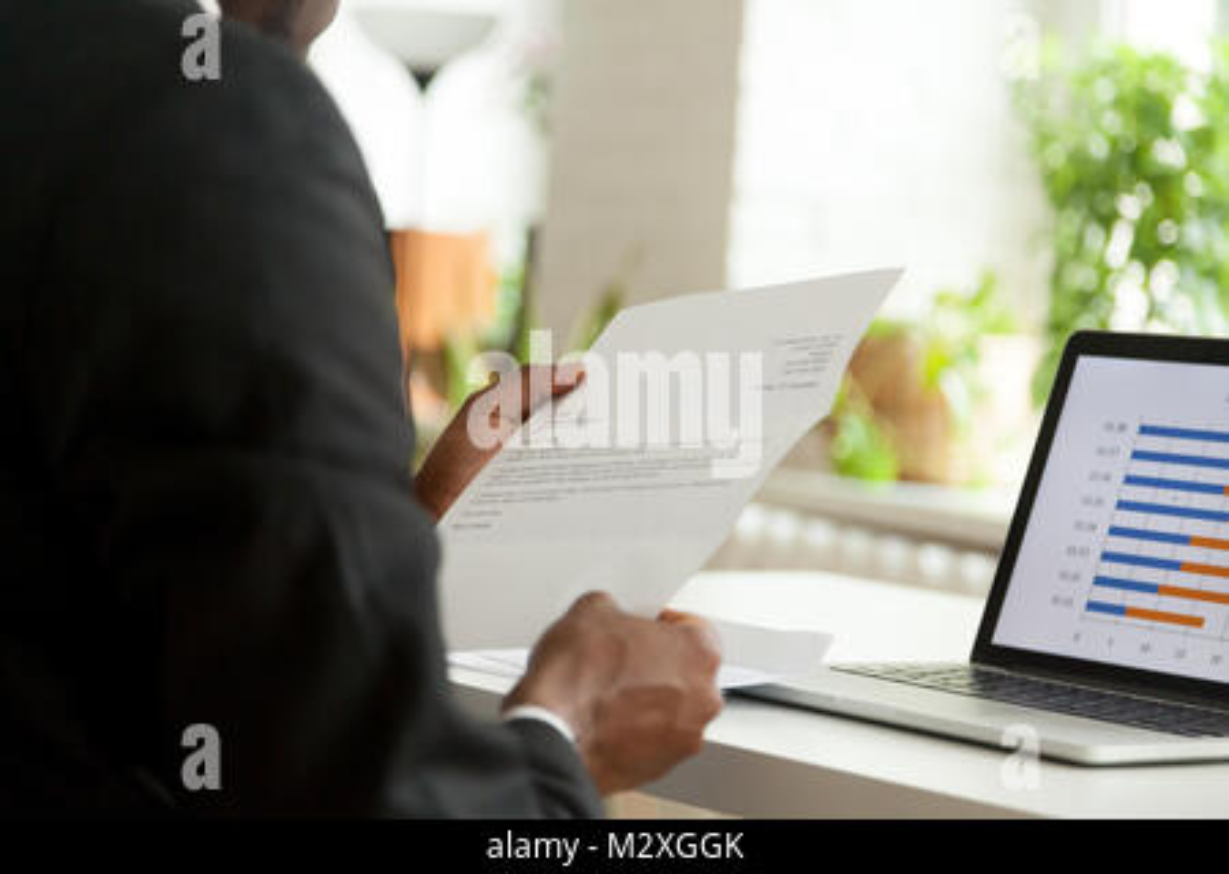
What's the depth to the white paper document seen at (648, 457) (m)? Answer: 1.88 metres
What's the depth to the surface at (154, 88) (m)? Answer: 1.63 metres
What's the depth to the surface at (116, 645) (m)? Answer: 1.62 metres
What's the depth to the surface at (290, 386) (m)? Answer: 1.56 metres
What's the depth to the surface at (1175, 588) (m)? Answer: 2.19 metres
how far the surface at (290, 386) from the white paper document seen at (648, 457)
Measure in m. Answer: 0.37 metres
